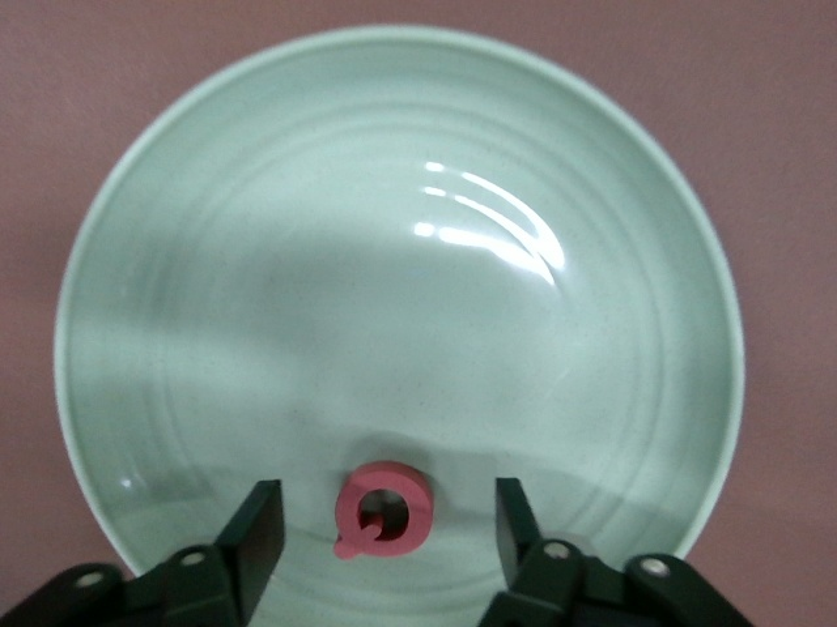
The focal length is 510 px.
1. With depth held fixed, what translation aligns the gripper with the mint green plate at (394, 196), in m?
Adjust 0.002 metres right and 0.097 metres up.
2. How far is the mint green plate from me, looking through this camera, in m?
Close to 0.157 metres.
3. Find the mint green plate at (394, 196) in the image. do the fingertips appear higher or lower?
In the image, the fingertips appear lower than the mint green plate at (394, 196).
